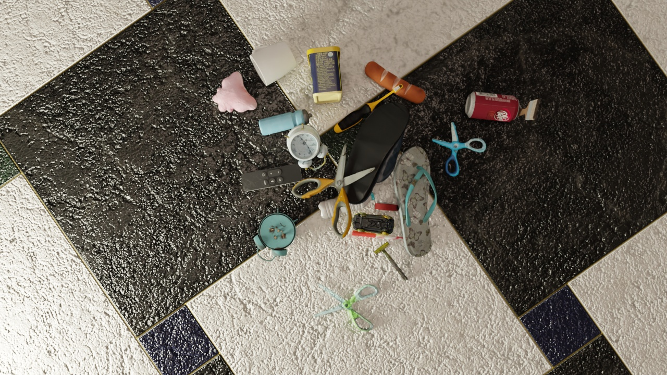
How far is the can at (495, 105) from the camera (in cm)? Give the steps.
Opposite edges: (465, 104), (518, 109)
True size across the view ≈ 13.0 cm
Size in the image = √((518 − 465)² + (109 − 104)²) = 53 px
Focal length ≈ 480 px
Depth = focal length × true size ÷ size in the image = 480 × 13.0 ÷ 53 = 117.7 cm
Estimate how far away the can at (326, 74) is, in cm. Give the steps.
Opposite edges: (323, 47), (327, 103)
True size across the view ≈ 13.2 cm
Size in the image = √((327 − 323)² + (103 − 47)²) = 56 px
Depth = focal length × true size ÷ size in the image = 480 × 13.2 ÷ 56 = 113.1 cm
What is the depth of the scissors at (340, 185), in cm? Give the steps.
Opposite edges: (372, 167), (324, 218)
True size across the view ≈ 16.5 cm
Size in the image = √((372 − 324)² + (218 − 167)²) = 70 px
Depth = focal length × true size ÷ size in the image = 480 × 16.5 ÷ 70 = 113.1 cm
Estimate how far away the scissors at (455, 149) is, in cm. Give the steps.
Opposite edges: (446, 173), (483, 140)
True size across the view ≈ 12.3 cm
Size in the image = √((483 − 446)² + (173 − 140)²) = 50 px
Depth = focal length × true size ÷ size in the image = 480 × 12.3 ÷ 50 = 118.1 cm
